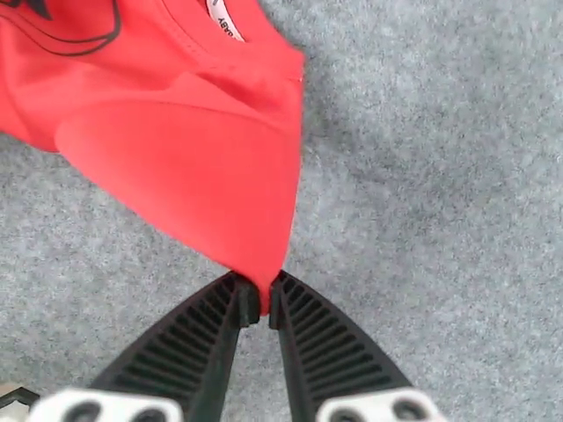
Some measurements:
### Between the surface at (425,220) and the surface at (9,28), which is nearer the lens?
surface at (9,28)

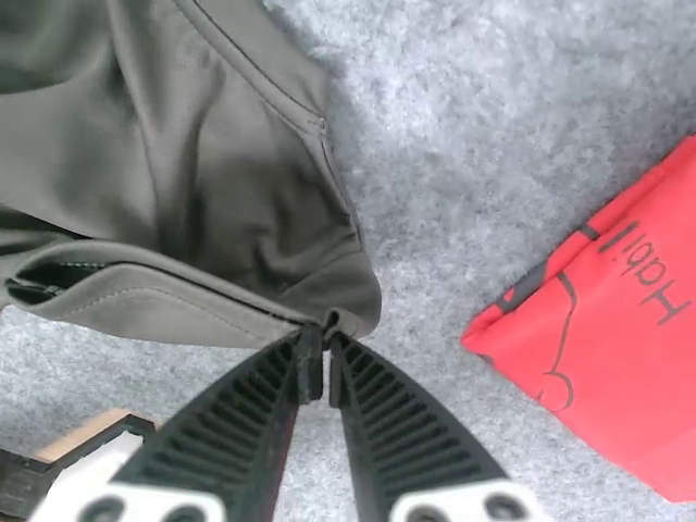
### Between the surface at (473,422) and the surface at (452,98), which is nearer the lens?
surface at (452,98)

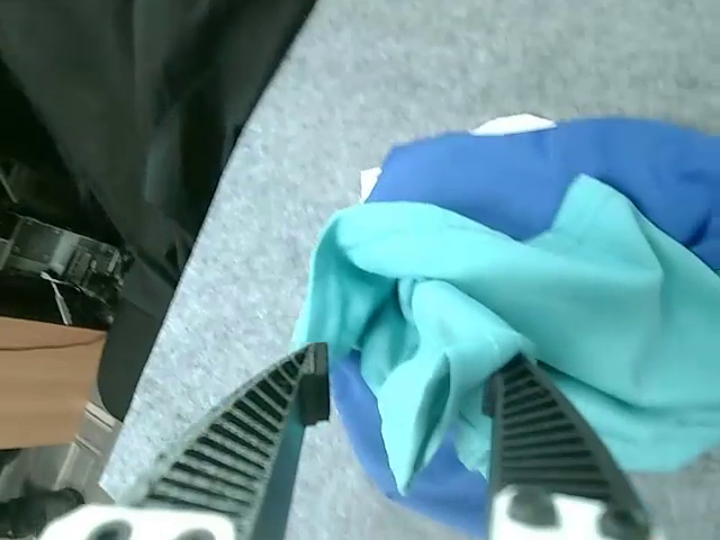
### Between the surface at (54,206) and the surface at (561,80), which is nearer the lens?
surface at (561,80)

